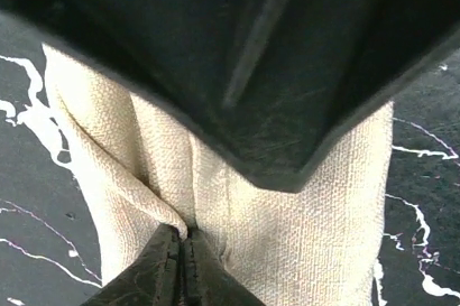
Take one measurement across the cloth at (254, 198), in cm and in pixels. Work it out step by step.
Physical span: about 8.8 cm
Endpoints: (72, 167), (382, 220)
Apparent span = sqrt((382 - 72)^2 + (220 - 167)^2) = 314 px
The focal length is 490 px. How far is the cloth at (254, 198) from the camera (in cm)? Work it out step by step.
Distance = focal length * physical span / apparent span = 490 * 8.8 / 314 = 13.7 cm
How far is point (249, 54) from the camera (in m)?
0.079
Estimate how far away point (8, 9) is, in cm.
6.4
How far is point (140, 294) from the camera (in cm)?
9.0
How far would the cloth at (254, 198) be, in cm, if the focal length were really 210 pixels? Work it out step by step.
Distance = focal length * physical span / apparent span = 210 * 8.8 / 314 = 5.9 cm
